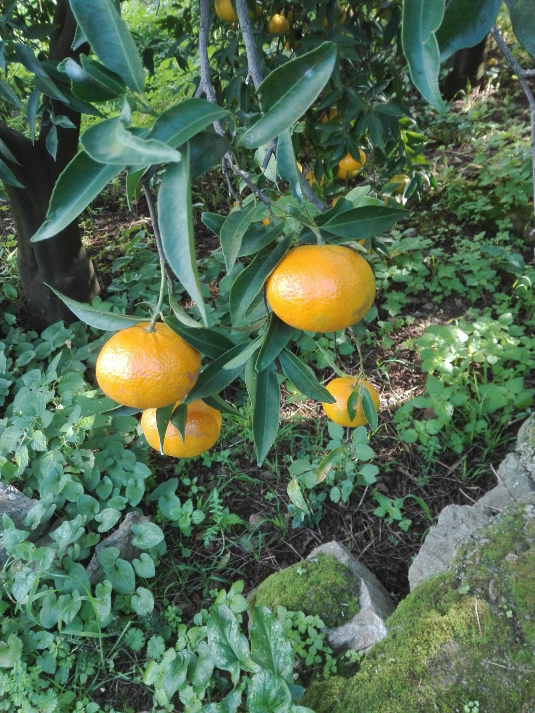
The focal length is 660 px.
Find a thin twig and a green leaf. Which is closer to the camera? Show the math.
Thin twig: at (157, 231), depth ≈ 45.7 cm
Green leaf: at (179, 226), depth ≈ 33.1 cm
Comparison: 33.1 < 45.7
Answer: green leaf
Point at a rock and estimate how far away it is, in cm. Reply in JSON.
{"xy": [331, 596], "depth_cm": 88.7}
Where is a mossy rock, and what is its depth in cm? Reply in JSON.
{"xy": [312, 590], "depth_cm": 89.1}
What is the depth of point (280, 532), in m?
1.125
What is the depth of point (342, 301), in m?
0.423
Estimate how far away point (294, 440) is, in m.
1.273
